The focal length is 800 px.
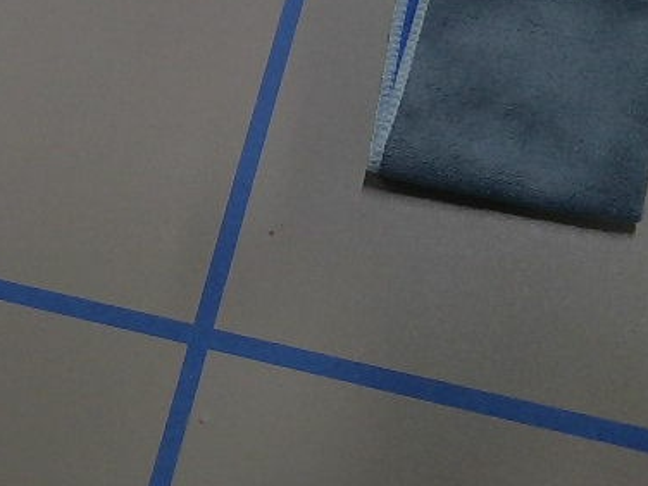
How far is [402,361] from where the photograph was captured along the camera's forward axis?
1.204 ft

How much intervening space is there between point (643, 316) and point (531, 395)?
6.1cm

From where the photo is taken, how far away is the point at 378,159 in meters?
0.378

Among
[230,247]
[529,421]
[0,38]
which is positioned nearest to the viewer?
[529,421]

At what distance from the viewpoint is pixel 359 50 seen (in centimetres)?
40.9

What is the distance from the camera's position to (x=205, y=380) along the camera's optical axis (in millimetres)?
371

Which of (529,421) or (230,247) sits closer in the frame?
(529,421)

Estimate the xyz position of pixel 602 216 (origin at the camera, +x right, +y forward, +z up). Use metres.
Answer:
(0.126, 0.371, 0.012)

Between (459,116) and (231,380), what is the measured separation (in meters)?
0.164

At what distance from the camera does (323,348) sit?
371 millimetres

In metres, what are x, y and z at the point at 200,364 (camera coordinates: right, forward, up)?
(-0.058, 0.374, -0.058)

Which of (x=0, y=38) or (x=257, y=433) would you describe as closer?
(x=257, y=433)

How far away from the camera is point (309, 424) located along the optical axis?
0.363 m

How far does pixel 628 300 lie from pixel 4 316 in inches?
11.64

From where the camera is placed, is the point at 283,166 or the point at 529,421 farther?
the point at 283,166

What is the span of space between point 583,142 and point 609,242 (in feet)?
0.156

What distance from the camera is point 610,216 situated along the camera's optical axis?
1.214 ft

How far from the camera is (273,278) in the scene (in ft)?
1.252

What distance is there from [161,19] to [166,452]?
225 mm

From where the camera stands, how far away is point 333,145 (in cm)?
39.6

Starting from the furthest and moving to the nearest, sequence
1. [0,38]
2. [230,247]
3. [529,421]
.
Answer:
1. [0,38]
2. [230,247]
3. [529,421]

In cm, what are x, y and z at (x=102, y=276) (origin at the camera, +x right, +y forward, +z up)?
(-11.0, 38.9, -1.7)

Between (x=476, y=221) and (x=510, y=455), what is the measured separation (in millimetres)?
107
